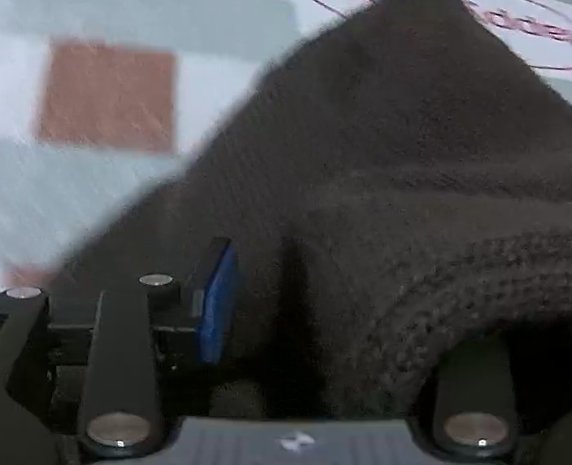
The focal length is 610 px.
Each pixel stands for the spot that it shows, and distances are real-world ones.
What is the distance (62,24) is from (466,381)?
31.0cm

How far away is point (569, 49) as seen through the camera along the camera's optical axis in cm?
45.4

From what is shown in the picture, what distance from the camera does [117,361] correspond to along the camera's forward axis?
0.259ft

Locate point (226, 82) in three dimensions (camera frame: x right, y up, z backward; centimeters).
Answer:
(-3.3, 8.2, -32.4)

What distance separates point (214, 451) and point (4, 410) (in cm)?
2.5

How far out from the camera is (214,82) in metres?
0.321

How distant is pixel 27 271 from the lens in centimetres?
23.9

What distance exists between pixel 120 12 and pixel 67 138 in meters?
0.098

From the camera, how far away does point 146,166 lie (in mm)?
281

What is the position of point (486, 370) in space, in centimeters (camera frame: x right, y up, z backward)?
(2.7, -1.9, -7.7)

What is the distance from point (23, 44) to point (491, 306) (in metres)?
0.294

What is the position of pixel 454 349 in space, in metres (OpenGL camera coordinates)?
(0.024, -0.017, -0.083)

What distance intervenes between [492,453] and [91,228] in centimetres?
22.4

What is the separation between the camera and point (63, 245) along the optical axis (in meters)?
0.250

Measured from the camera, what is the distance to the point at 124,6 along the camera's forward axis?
33.1 centimetres

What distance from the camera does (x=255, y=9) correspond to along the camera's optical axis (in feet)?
1.189

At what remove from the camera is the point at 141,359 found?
80 millimetres

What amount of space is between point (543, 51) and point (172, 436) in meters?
0.460
